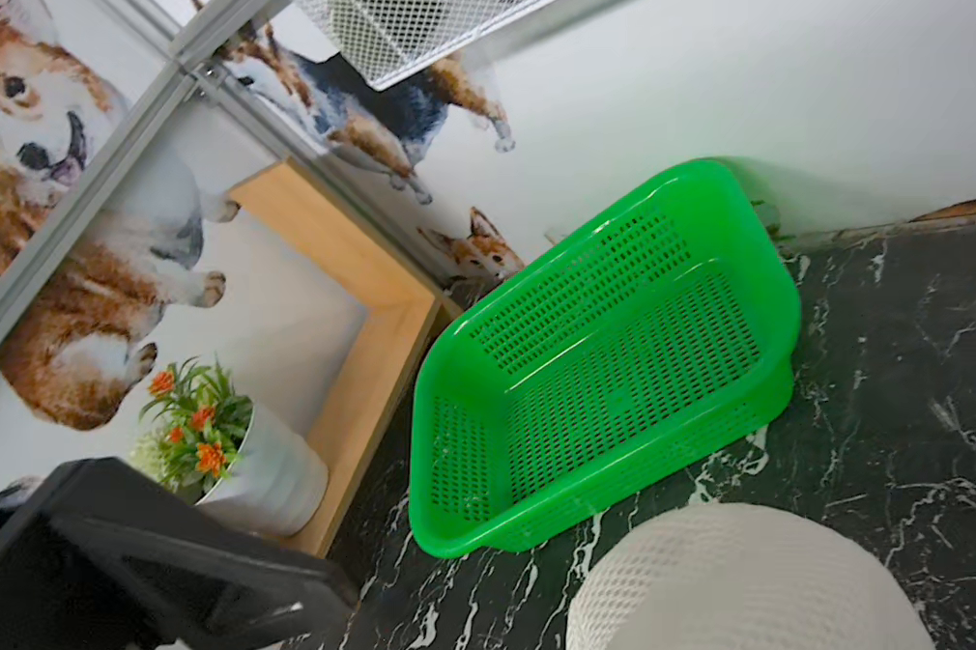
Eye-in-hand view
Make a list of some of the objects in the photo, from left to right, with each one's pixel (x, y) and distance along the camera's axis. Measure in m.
1. wooden tray: [405, 308], 0.852 m
2. green plastic basket: [660, 334], 0.653 m

